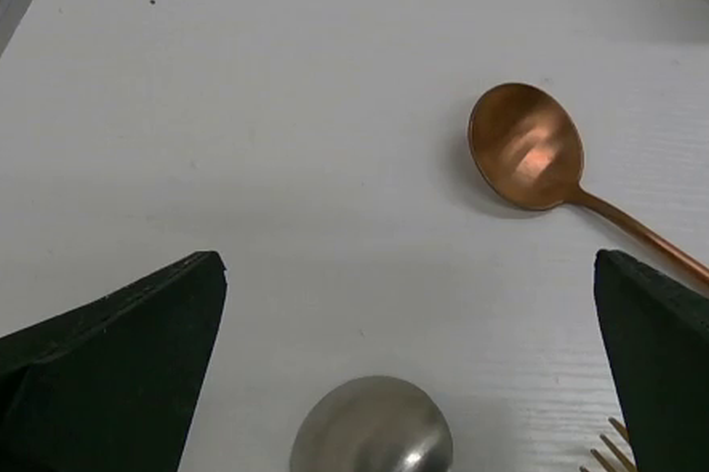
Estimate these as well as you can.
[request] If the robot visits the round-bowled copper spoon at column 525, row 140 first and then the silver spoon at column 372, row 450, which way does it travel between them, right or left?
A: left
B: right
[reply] A
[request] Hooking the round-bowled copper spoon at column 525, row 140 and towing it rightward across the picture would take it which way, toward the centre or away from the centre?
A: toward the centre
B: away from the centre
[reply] B
